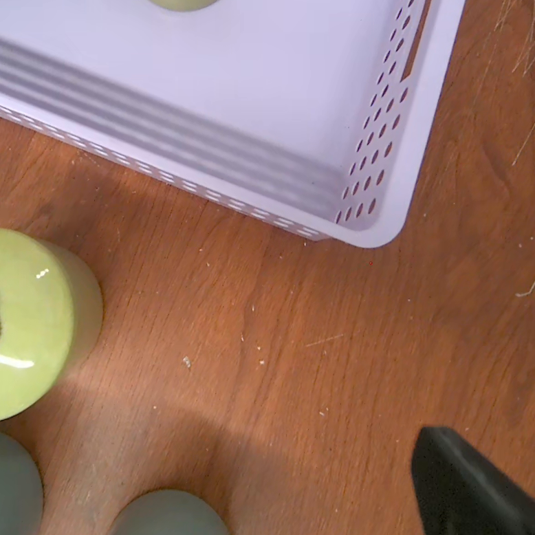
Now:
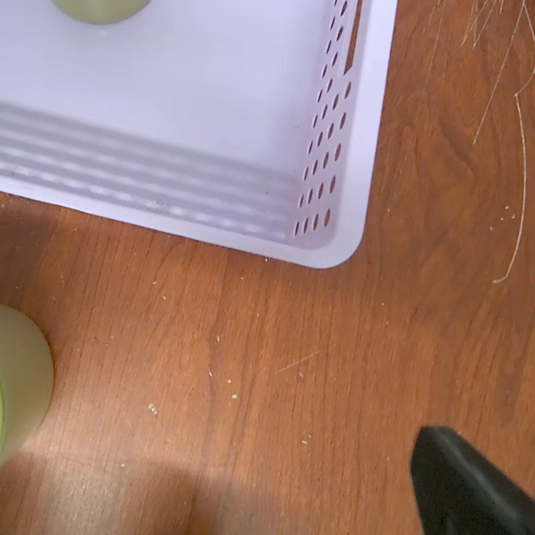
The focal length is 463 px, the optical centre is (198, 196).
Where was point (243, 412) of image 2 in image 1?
[268, 377]
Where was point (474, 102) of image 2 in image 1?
[518, 126]
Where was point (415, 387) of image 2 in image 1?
[430, 380]
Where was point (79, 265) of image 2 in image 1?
[135, 224]
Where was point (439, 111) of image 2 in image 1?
[483, 130]
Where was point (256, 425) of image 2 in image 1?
[279, 391]
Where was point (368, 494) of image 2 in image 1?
[375, 470]
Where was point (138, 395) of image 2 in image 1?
[175, 348]
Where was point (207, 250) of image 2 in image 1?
[252, 227]
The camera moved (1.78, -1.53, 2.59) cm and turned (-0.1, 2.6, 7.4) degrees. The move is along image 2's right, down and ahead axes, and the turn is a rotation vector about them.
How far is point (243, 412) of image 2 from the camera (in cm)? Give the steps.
Same point in image 1: (268, 377)
Lens distortion: small, but non-square pixels can throw off triangulation
Depth by eye ≈ 25.6 cm
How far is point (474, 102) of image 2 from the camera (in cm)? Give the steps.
Same point in image 1: (518, 126)
Lens distortion: small, but non-square pixels can throw off triangulation
Depth by eye ≈ 29.3 cm
